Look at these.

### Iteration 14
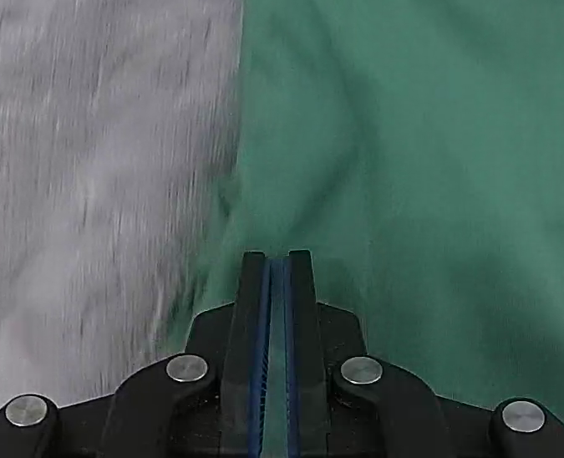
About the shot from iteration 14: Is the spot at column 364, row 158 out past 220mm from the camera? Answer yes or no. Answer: No
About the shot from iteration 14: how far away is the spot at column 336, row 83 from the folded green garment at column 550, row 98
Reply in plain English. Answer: Around 87mm.

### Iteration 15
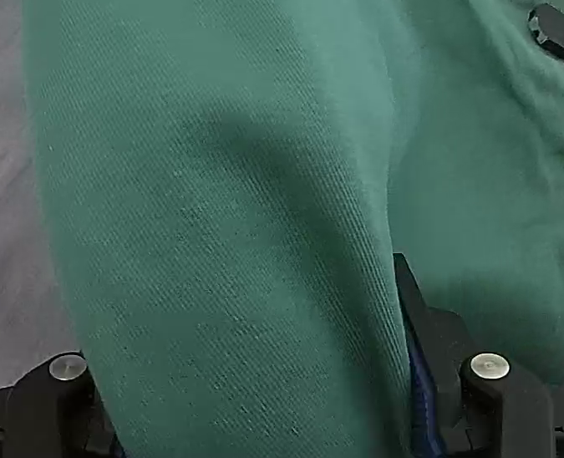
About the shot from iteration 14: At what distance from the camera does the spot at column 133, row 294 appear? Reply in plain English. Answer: I'd say 165mm.
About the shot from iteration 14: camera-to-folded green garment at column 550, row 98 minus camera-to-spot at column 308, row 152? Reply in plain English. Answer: I'd say 23mm.
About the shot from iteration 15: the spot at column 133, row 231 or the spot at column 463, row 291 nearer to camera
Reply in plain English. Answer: The spot at column 133, row 231 is in front.
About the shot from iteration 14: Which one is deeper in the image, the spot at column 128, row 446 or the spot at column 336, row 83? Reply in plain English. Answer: the spot at column 336, row 83
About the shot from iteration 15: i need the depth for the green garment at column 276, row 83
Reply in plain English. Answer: 85mm.
